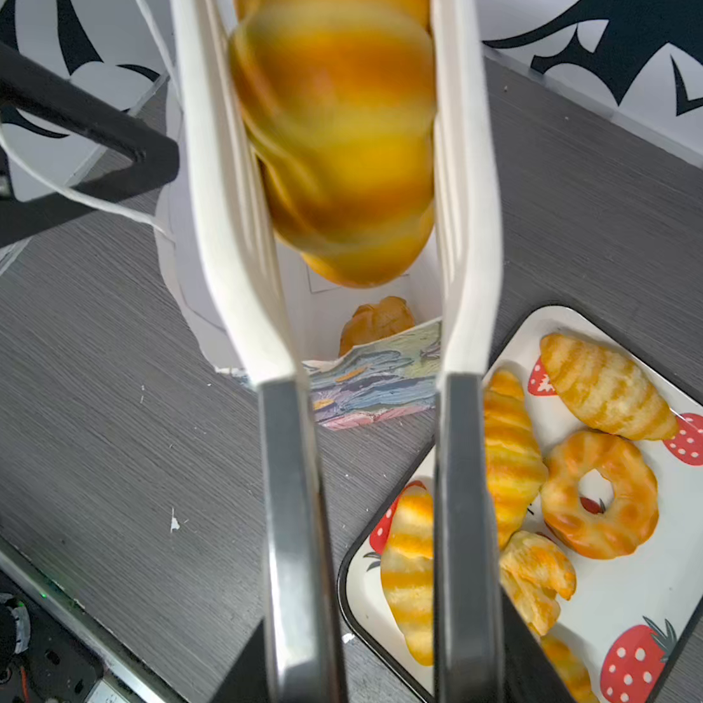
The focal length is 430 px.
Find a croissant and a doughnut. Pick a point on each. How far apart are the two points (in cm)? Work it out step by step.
Croissant: at (608, 394), depth ≈ 38.3 cm
Doughnut: at (608, 534), depth ≈ 37.5 cm
Difference in the image plane ≈ 11.4 cm
Depth difference = 38.3 − 37.5 = 0.8 cm
Straight-line distance = √(difference in the image plane² + depth difference²) = √(11.4² + 0.8²) = 11.4 cm
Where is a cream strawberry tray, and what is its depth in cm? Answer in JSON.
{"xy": [630, 611], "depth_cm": 38.2}
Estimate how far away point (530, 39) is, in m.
0.526
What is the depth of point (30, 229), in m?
0.157
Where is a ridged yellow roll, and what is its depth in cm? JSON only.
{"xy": [409, 542], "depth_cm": 36.7}
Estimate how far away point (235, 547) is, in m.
0.406
